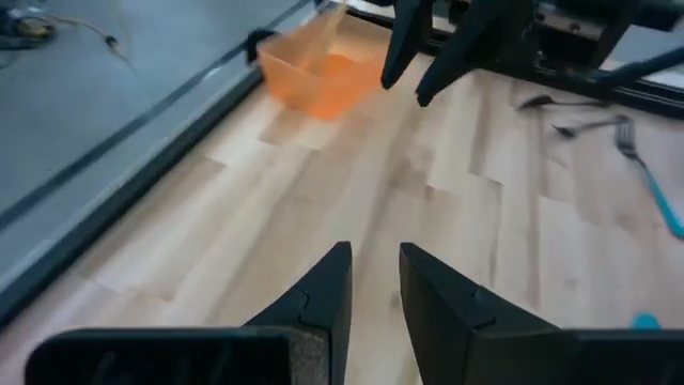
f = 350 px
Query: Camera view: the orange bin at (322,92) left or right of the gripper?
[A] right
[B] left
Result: B
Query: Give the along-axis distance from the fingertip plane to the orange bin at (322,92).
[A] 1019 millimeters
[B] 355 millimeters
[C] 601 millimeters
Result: B
